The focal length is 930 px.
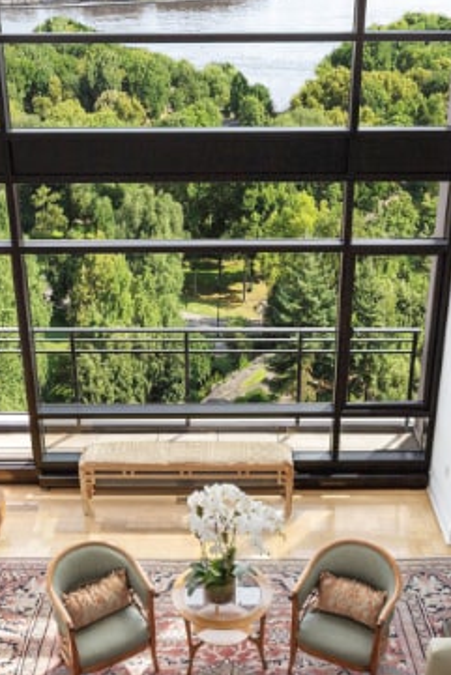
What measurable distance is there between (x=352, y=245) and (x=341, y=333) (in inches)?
29.7

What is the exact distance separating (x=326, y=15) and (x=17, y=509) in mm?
4507

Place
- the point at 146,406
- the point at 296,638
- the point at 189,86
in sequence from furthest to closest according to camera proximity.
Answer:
the point at 146,406, the point at 189,86, the point at 296,638

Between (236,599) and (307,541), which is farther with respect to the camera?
(307,541)

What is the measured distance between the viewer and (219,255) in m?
7.26

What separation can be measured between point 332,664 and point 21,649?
6.68 ft

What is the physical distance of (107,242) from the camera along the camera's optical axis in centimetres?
721

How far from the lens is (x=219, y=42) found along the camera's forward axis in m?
6.58

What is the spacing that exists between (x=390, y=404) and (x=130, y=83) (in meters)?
3.35

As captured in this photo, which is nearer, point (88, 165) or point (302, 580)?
point (302, 580)

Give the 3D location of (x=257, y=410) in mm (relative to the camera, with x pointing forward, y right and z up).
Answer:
(7889, 269, -621)

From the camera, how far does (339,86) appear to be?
675 cm

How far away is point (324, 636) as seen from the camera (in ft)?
18.4

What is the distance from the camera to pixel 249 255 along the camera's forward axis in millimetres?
7275

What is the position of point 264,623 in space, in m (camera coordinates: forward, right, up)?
(6.01, 0.25, -1.86)

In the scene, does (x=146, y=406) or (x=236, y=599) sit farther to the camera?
(x=146, y=406)

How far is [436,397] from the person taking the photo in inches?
302

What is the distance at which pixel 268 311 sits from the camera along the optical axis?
7.46 metres

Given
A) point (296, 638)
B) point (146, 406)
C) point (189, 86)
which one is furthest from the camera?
point (146, 406)

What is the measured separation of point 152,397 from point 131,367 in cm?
35

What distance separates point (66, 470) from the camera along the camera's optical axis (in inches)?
310

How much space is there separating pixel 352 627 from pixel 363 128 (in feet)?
11.7

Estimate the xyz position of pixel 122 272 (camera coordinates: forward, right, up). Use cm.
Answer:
(729, -81, 51)
